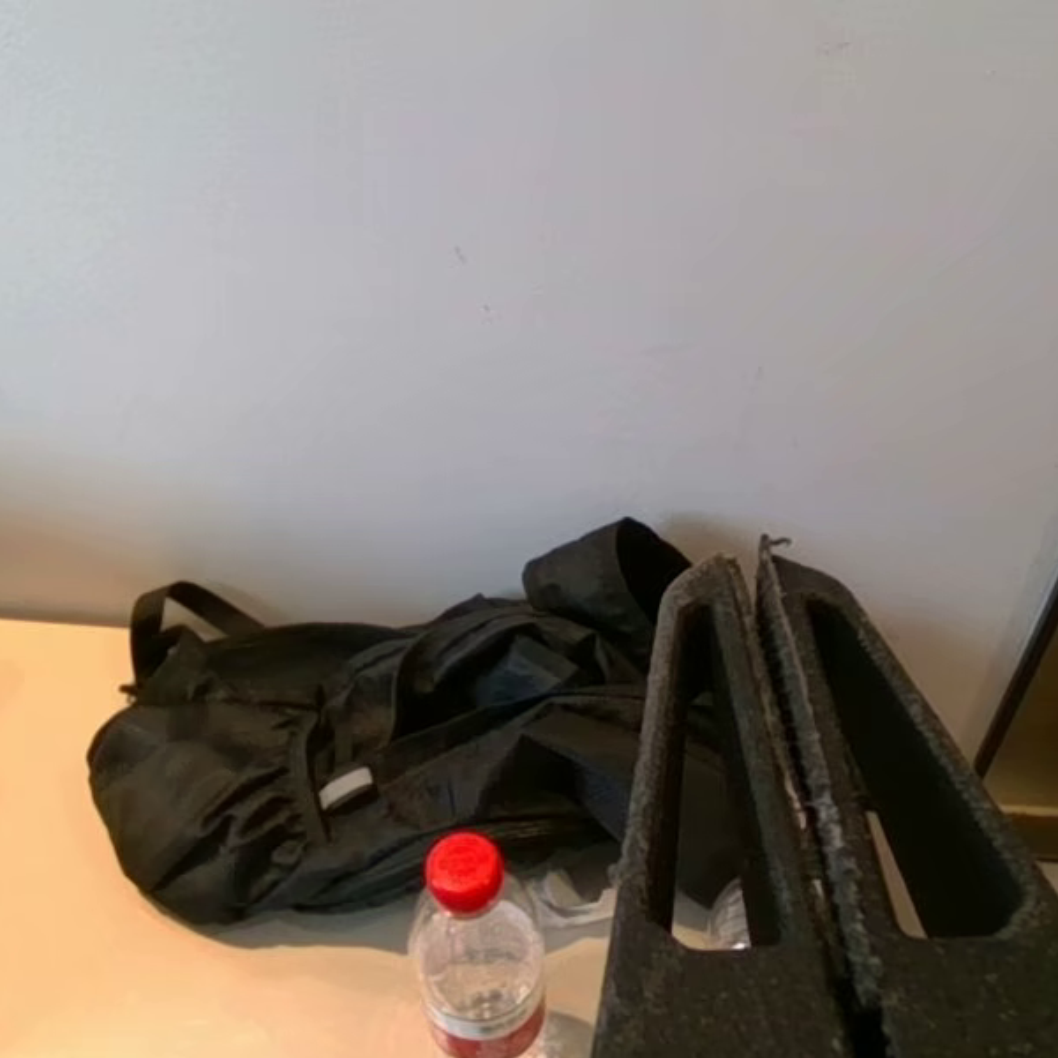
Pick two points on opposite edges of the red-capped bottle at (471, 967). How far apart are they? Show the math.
Physical span ≈ 6.0 cm
Endpoints: (419, 981), (542, 950)
Apparent span = sqrt((542 - 419)^2 + (981 - 950)^2) = 127 px
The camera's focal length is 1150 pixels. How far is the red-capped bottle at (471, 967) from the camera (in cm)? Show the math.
Depth = focal length * physical span / apparent span = 1150 * 6.0 / 127 = 54.3 cm
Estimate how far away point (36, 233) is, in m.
0.635
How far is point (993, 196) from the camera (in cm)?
56.8
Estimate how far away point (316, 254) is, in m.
0.630
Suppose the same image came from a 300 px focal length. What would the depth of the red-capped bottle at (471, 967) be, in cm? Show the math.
Depth = focal length * physical span / apparent span = 300 * 6.0 / 127 = 14.2 cm
